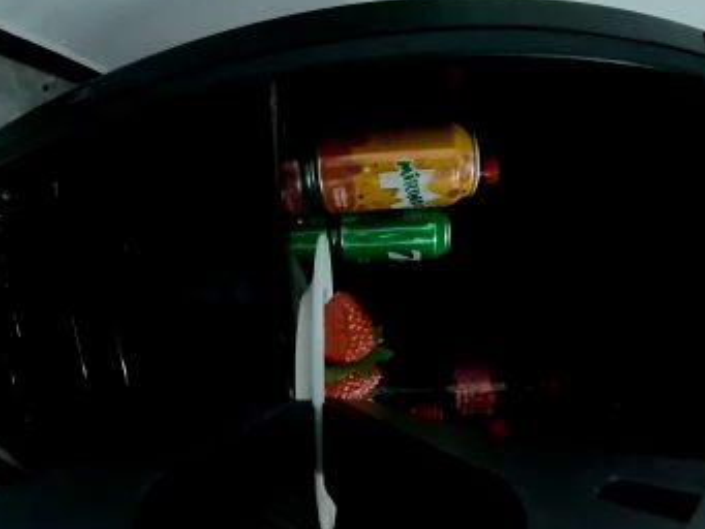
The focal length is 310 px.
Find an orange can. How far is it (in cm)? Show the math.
Location: (404, 166)
Endpoints: (398, 129), (405, 207)
Span in the image = sqrt((405 - 398)**2 + (207 - 129)**2) = 78 px
Actual span ~ 5.5 cm
Distance = focal length * actual span / span in the image = 310 * 5.5 / 78 = 21.9 cm
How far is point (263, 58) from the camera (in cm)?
14.4
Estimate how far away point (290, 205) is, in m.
0.235
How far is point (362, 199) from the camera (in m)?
0.219
